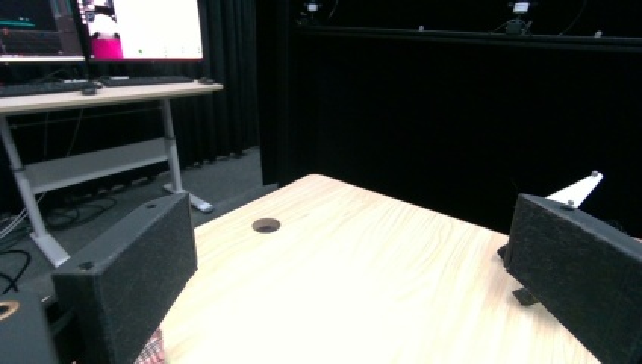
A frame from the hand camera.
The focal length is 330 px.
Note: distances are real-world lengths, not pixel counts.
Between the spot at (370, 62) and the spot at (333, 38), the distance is twenty-five centimetres.
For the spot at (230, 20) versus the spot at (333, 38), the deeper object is the spot at (230, 20).
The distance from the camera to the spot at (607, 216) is one hundred seven centimetres.
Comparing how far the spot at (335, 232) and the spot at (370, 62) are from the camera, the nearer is the spot at (335, 232).
